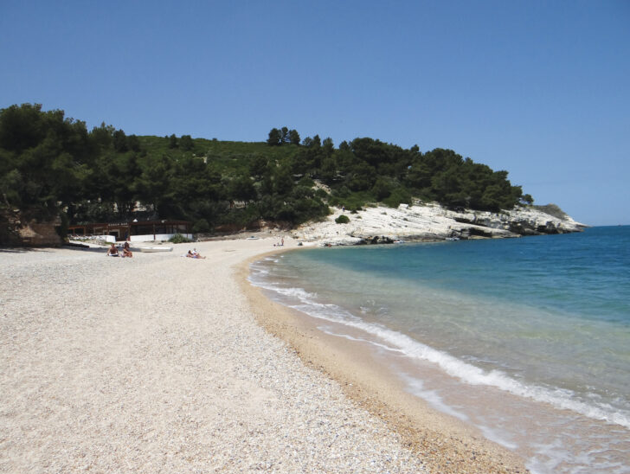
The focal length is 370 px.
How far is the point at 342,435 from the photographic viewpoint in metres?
3.85

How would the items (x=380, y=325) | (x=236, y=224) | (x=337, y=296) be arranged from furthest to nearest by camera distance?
(x=236, y=224)
(x=337, y=296)
(x=380, y=325)

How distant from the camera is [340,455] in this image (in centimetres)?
349

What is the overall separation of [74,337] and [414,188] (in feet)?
241

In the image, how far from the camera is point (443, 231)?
5553cm

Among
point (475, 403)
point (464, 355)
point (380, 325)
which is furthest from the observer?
point (380, 325)

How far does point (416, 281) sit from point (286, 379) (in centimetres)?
1227

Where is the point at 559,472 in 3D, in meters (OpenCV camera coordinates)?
(2.39, 2.30, 3.61)

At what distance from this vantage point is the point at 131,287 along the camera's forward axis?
11521mm

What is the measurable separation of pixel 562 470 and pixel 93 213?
5342 centimetres

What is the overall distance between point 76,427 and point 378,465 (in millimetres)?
2998

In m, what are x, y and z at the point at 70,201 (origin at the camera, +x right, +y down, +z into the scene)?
(-29.66, -4.37, 45.41)

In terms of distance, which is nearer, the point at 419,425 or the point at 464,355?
the point at 419,425

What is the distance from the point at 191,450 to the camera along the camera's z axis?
348 cm

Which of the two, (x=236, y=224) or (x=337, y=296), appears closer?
(x=337, y=296)

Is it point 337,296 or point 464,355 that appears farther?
point 337,296

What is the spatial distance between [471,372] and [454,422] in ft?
5.99

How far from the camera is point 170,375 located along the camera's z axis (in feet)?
17.0

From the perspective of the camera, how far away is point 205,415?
13.5 ft

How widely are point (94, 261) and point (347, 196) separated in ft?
168

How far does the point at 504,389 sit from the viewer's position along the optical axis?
5.54 metres

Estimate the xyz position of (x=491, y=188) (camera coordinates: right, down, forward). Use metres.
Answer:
(32.15, -8.89, 67.10)

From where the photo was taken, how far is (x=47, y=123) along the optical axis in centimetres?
2495
